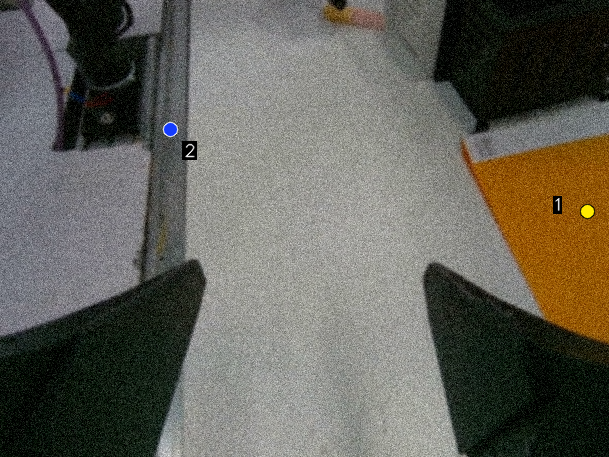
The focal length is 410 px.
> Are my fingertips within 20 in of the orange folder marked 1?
yes
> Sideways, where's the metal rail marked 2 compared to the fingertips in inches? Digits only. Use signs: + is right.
-7.7
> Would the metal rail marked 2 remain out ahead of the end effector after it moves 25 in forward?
no
